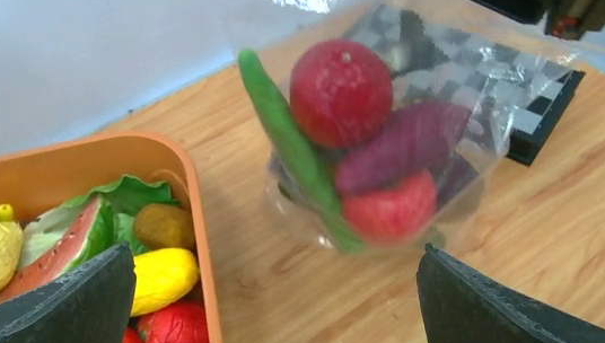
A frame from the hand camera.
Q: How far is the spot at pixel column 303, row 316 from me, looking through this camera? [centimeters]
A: The spot at pixel column 303, row 316 sits about 50.6 centimeters away.
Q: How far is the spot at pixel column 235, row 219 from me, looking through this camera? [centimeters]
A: The spot at pixel column 235, row 219 sits about 58.8 centimeters away.
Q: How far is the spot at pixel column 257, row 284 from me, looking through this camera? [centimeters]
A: The spot at pixel column 257, row 284 sits about 53.2 centimeters away.
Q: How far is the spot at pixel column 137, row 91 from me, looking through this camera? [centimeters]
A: The spot at pixel column 137, row 91 sits about 72.7 centimeters away.
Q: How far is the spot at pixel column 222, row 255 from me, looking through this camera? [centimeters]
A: The spot at pixel column 222, row 255 sits about 55.8 centimeters away.
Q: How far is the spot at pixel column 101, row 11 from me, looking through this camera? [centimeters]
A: The spot at pixel column 101, row 11 sits about 62.3 centimeters away.
